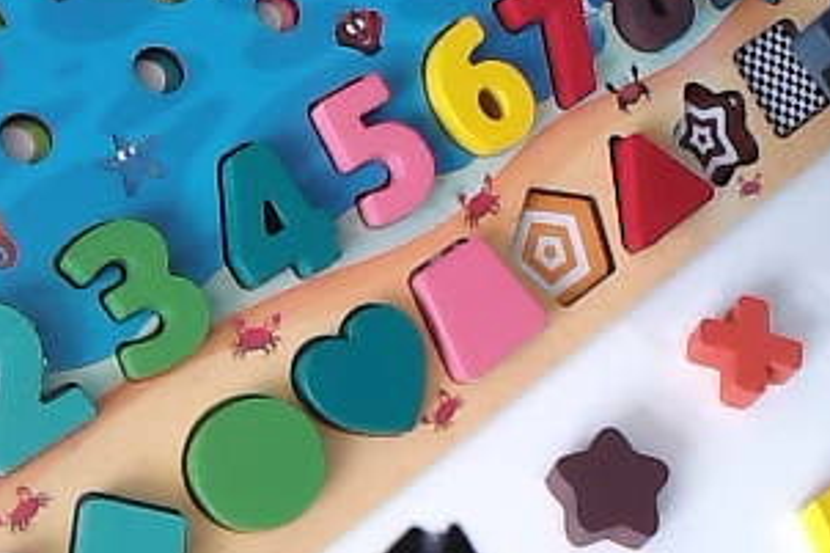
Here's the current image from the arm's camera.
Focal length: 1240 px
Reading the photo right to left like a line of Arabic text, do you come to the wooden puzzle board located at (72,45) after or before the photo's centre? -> after
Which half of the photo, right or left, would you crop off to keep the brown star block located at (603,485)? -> left
